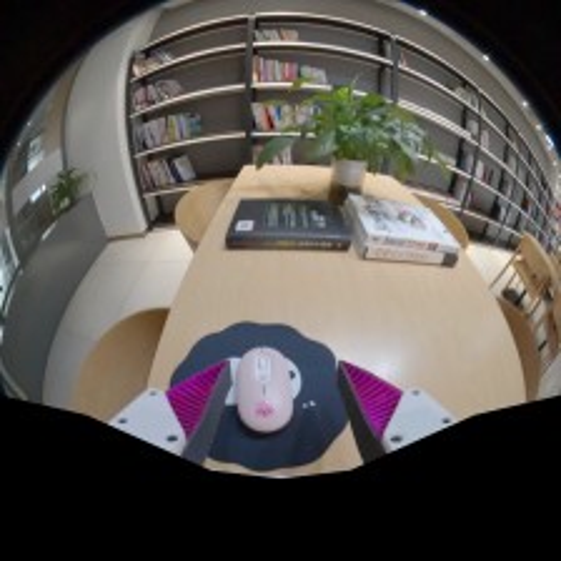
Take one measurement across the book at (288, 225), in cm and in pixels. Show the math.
Physical size ≈ 24.5 cm
Opposite edges: (231, 225), (346, 225)
Size in the image = 346 - 231 = 115 px
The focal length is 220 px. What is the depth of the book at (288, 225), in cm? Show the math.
Distance = focal length · physical size / size in the image = 220 · 24.5 / 115 = 46.9 cm
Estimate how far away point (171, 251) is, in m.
1.72
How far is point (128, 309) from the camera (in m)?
1.26
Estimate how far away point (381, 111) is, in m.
0.34
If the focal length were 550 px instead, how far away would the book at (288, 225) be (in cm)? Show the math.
Distance = focal length · physical size / size in the image = 550 · 24.5 / 115 = 117.2 cm
